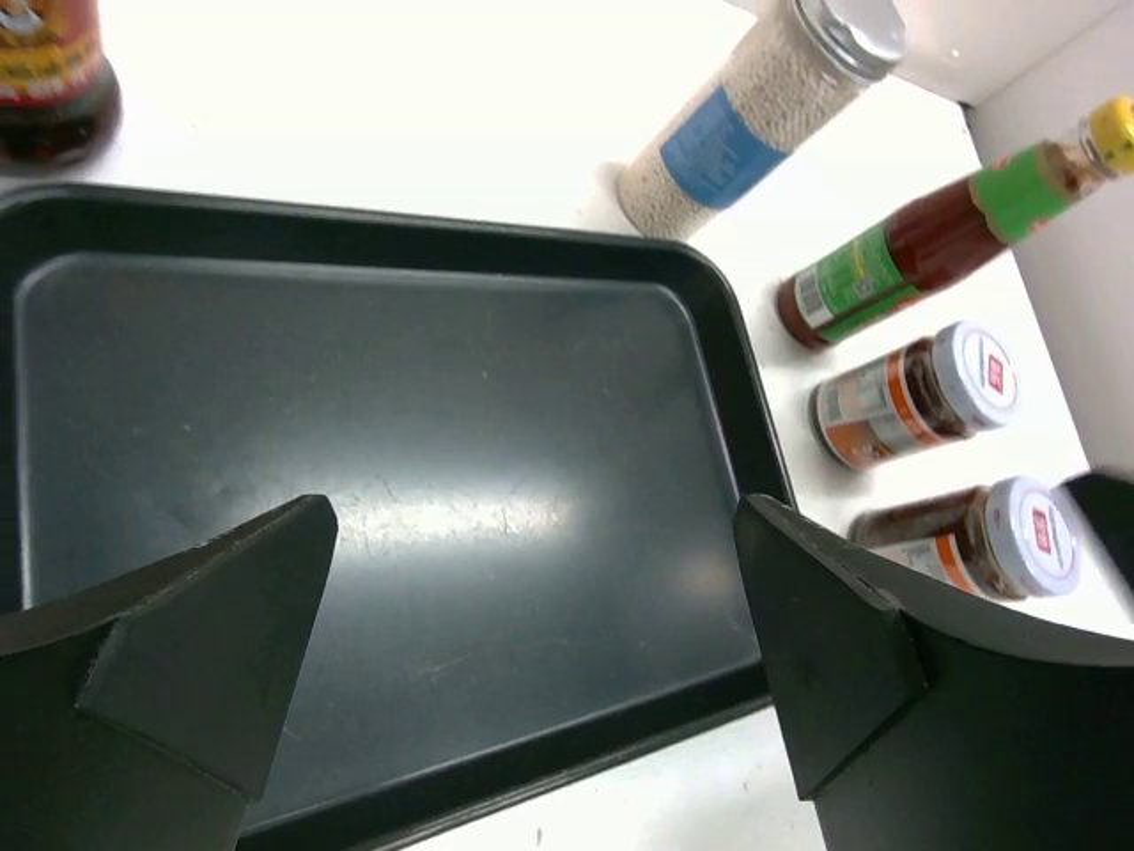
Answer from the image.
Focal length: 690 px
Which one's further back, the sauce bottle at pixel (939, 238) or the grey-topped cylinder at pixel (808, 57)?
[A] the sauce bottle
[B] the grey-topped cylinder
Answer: A
